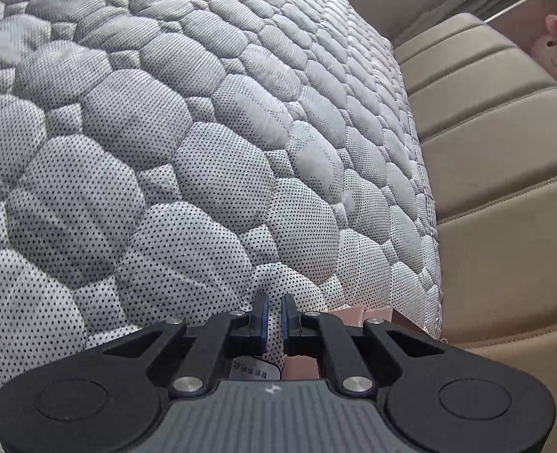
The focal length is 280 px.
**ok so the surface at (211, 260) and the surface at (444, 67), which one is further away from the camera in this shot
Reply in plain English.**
Out of the surface at (211, 260) and the surface at (444, 67), the one further from the camera is the surface at (444, 67).

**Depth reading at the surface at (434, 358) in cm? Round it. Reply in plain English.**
From the lens, the surface at (434, 358) is about 6 cm away.

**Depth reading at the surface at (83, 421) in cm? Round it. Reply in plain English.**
The surface at (83, 421) has a depth from the camera of 4 cm.

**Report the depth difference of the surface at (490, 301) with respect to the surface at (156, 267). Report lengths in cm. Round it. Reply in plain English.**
Measured from the camera, the surface at (490, 301) sits behind the surface at (156, 267) by 13 cm.

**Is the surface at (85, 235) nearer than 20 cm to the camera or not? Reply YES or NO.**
YES

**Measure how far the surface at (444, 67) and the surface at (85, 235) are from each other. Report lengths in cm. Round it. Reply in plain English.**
The distance of the surface at (444, 67) from the surface at (85, 235) is about 75 cm.

